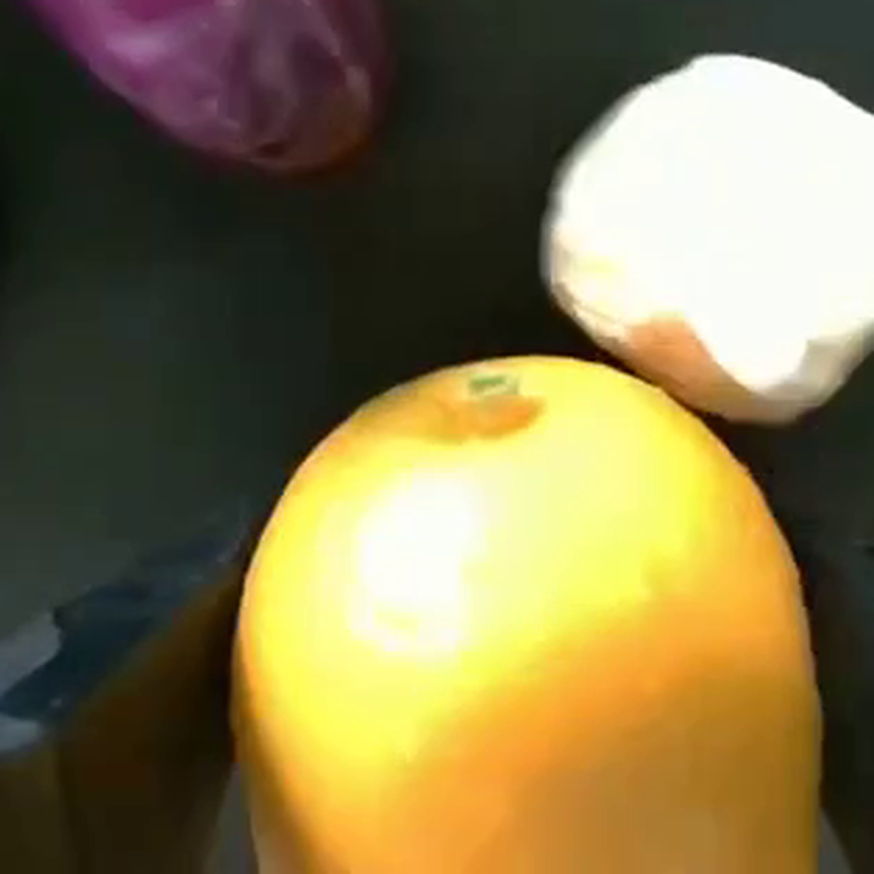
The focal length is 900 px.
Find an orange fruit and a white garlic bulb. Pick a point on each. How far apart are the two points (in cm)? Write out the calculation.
Orange fruit: at (524, 702), depth ≈ 7.0 cm
White garlic bulb: at (741, 215), depth ≈ 8.0 cm
Offset across the image ≈ 4.5 cm
Depth offset = 8.0 − 7.0 = 1.0 cm
Total distance = √(offset across the image² + depth offset²) = √(4.5² + 1.0²) = 4.6 cm
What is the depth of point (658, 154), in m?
0.083
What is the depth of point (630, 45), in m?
0.103
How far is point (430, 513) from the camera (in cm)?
7.6
